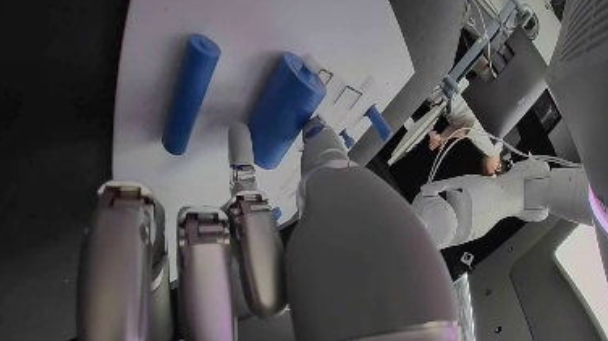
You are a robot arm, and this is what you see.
How long is the thinner blue rod, as best you can tell?
(A) 0.049m (B) 0.091m (C) 0.026m
A
